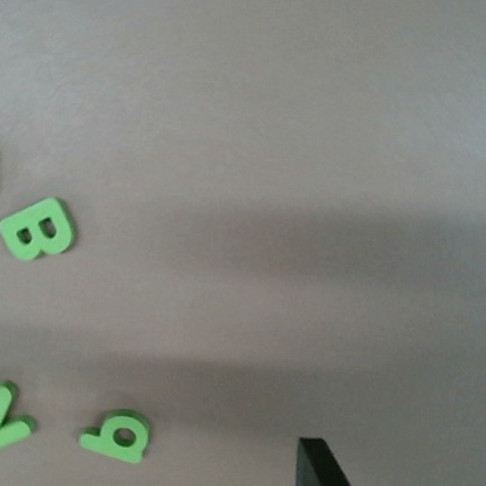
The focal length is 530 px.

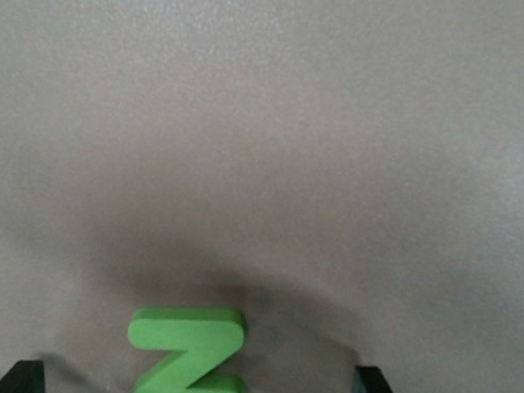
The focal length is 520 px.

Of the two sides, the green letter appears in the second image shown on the left.
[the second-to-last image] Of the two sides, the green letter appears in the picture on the left.
